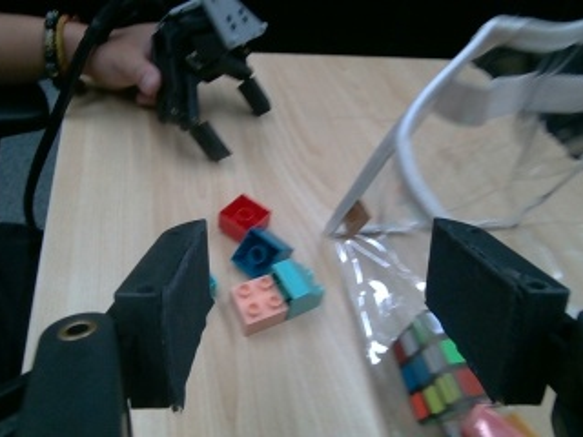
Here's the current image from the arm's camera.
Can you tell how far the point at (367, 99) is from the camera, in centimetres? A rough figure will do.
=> 52 centimetres
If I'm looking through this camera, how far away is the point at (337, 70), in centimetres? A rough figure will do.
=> 56 centimetres
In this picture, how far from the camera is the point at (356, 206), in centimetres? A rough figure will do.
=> 31 centimetres
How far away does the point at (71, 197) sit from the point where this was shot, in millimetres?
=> 331 millimetres
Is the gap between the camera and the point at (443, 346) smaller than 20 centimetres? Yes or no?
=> no
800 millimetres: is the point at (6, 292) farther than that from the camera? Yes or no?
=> no
